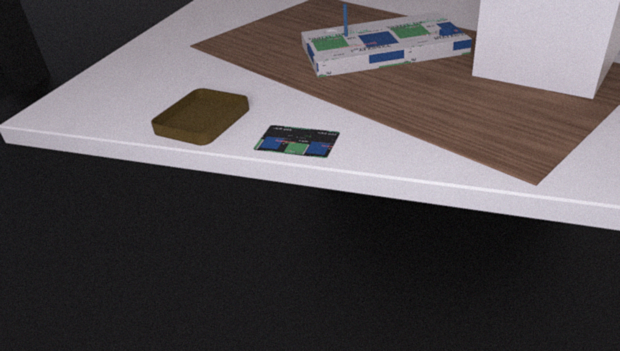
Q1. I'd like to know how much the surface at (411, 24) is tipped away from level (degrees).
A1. 0

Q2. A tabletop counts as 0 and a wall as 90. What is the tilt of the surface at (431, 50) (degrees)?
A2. 90

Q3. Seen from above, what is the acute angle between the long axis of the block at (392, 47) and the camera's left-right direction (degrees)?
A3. 11

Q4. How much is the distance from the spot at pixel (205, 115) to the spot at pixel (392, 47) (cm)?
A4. 27.3

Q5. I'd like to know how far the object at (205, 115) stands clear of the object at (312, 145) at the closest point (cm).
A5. 4.5

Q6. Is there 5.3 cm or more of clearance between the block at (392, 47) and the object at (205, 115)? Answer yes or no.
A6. Yes

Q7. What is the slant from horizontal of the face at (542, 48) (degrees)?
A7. 90

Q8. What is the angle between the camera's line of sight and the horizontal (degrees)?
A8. 36

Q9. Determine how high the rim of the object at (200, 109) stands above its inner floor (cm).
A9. 1.3

